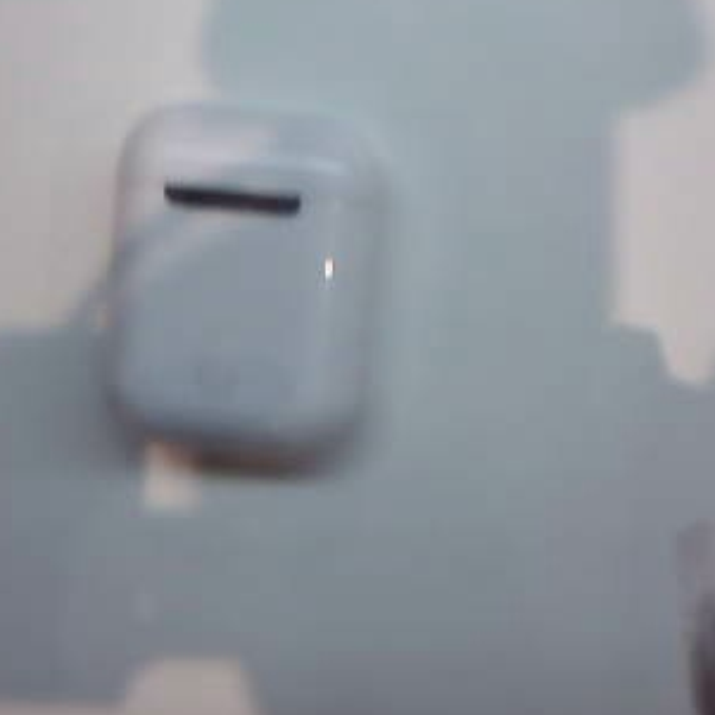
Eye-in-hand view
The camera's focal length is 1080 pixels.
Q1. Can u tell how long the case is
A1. 6.5 cm

